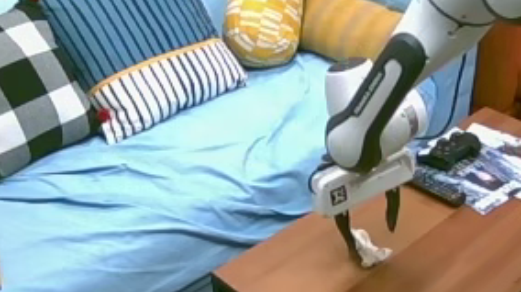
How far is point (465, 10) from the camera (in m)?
0.913
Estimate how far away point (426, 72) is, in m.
0.974
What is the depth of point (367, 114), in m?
1.031
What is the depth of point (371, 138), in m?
1.047
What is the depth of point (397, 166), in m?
1.293
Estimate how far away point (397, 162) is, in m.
1.292
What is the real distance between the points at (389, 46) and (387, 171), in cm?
35.3
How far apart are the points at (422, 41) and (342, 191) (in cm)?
37.2
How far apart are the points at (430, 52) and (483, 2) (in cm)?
9.5
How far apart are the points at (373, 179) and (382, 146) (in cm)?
20.5
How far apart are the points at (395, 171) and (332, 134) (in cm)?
24.2
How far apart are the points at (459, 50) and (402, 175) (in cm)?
37.9
